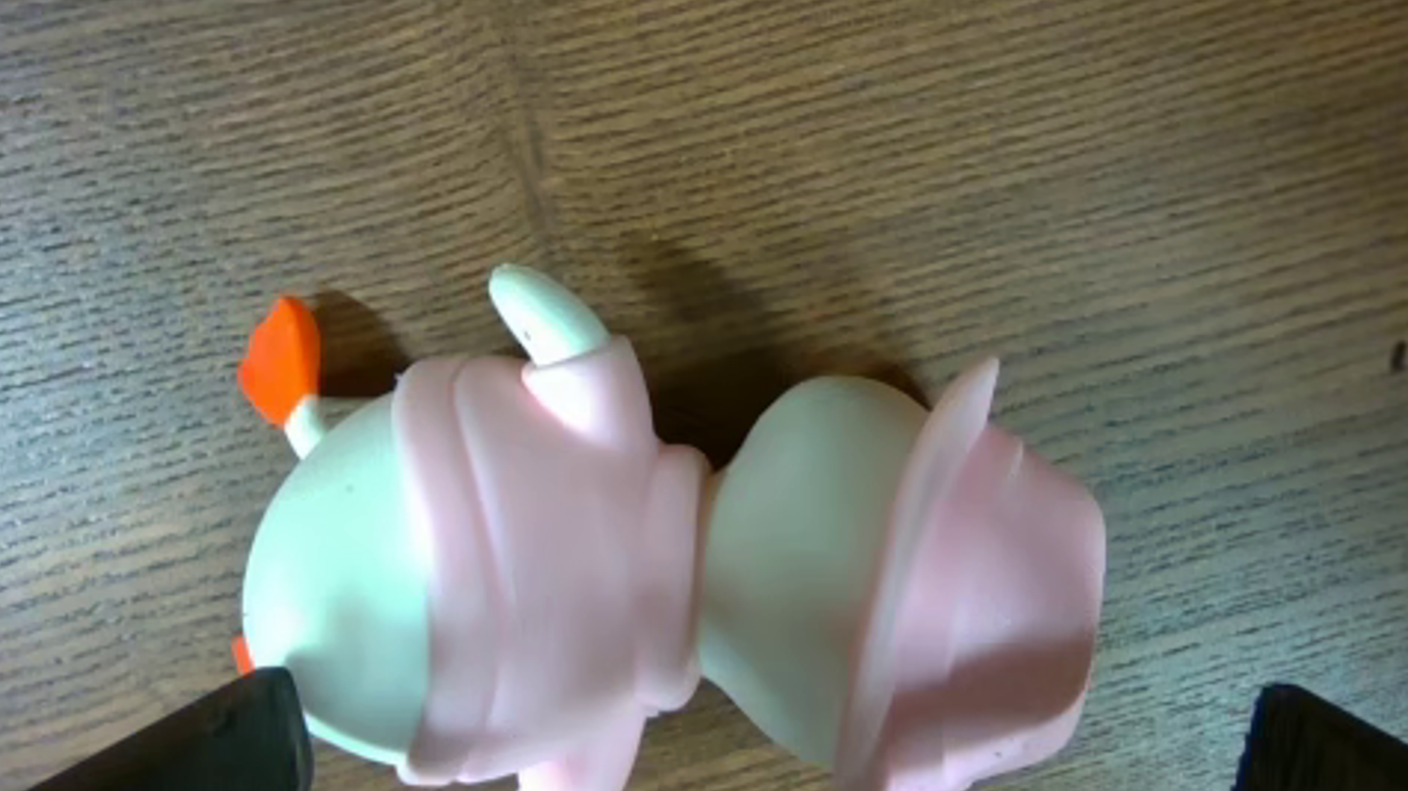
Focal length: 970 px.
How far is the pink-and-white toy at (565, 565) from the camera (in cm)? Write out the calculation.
Actual span ≈ 10.0 cm
Endpoints: (254, 553), (1101, 588)
Span in the image = √((1101 - 254)² + (588 - 553)²) = 848 px
Depth = focal length · actual span / span in the image = 970 · 10.0 / 848 = 11.4 cm
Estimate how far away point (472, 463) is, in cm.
10.9
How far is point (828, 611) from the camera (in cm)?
10.8
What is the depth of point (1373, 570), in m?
0.170
